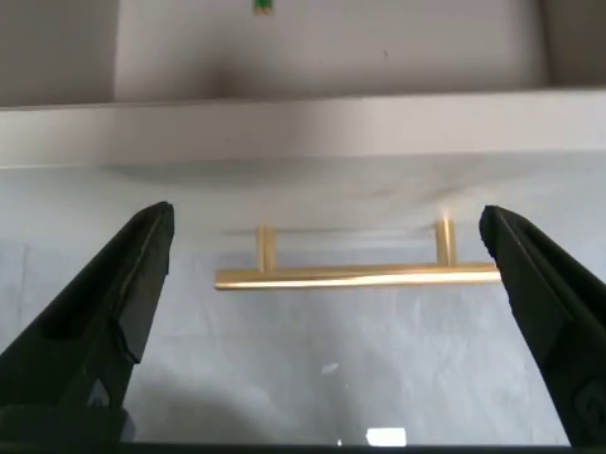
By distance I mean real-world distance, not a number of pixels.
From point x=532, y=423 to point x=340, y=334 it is three hundred twenty-two millimetres.
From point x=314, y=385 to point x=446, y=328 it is two hundred twenty-four millimetres.
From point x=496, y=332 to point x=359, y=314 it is two hundred eighteen millimetres.
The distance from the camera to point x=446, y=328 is six hundred forty-four millimetres.
